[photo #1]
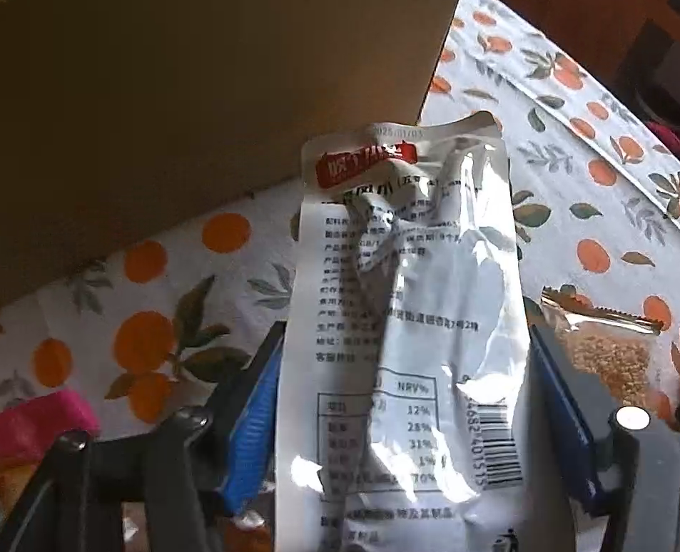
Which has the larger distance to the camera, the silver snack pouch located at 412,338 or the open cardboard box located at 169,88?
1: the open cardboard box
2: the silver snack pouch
1
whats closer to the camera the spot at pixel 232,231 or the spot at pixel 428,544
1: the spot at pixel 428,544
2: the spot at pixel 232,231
1
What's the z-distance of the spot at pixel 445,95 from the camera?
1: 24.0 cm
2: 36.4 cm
1
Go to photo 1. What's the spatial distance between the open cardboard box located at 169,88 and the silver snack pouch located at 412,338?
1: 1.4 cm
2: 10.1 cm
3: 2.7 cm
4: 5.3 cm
2
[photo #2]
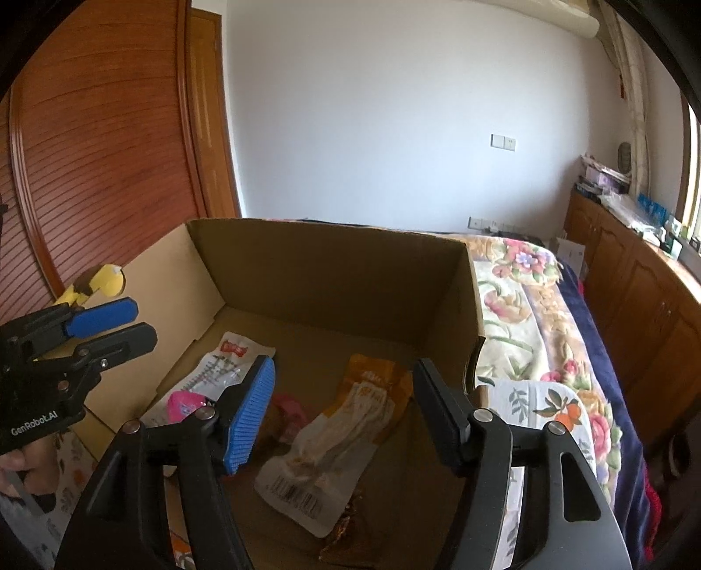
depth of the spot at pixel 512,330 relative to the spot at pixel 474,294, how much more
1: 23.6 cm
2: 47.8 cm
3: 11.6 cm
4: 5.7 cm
2
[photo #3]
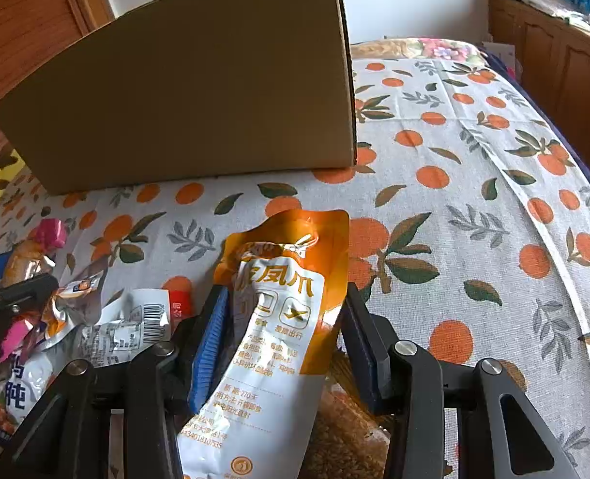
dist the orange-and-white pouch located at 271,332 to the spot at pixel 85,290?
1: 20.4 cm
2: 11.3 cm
2
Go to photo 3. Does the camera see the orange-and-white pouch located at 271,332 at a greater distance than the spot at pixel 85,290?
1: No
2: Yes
1
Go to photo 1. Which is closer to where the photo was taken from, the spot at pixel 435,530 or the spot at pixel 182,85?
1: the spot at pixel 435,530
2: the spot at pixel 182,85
1
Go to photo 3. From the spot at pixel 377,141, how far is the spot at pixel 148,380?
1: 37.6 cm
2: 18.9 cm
2
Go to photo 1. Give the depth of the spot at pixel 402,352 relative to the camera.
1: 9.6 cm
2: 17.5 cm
1
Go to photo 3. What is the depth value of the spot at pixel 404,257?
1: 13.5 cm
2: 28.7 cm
1
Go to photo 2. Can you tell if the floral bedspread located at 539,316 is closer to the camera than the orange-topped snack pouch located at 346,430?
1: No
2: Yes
1
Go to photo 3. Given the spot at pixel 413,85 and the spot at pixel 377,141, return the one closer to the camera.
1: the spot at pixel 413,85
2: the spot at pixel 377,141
2
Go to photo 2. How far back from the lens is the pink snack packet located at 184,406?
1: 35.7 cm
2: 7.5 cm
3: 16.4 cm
3
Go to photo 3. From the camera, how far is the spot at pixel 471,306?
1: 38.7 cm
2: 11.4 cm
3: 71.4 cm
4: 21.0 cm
2
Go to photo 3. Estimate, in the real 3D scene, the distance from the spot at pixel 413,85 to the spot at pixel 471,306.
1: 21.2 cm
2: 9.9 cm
1
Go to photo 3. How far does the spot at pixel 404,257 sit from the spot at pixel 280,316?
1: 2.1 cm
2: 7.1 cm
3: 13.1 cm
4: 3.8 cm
2
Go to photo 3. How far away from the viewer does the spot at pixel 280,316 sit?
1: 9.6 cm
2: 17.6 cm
1
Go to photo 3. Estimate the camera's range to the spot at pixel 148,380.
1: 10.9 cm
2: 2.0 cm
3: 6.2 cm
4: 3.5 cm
3
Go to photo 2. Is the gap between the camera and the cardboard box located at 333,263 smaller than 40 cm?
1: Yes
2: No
1
